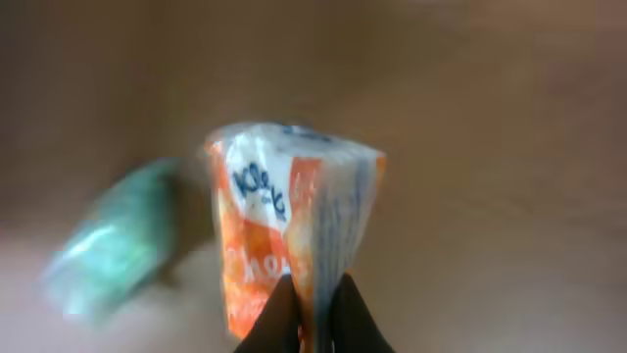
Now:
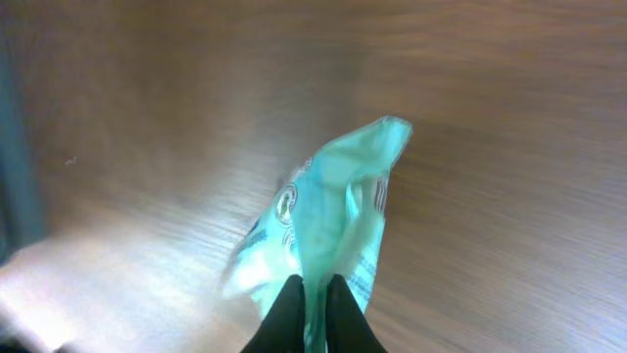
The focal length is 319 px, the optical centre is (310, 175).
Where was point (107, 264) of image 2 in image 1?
[17, 287]
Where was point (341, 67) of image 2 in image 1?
hidden
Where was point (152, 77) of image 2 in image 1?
[123, 128]
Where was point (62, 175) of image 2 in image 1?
out of view
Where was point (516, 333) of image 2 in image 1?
out of view
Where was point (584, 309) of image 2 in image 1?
out of view
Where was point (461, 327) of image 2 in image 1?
out of view
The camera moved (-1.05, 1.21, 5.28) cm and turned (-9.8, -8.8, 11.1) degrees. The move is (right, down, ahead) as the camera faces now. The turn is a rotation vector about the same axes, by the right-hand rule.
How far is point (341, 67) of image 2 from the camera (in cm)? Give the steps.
Match in image 1: hidden, so can't triangulate
Depth ≈ 16.2 cm
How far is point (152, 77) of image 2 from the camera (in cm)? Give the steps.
Match in image 1: (123, 128)
Lens distortion: small
Without the rotation = (123, 128) rotated by (9.8, 8.8, -11.1) degrees = (169, 108)
Parallax in y = 108 - 77 = 31 px
Pixels from centre = 108 - 175 = -67 px
Depth = (focal length * move down - pixels from centre * move ahead) / parallax = (319 * 1.21 - (-67) * 5.28) / 31 = (385.99 - (-353.76)) / 31 = 739.75 / 31 = 23.9 cm
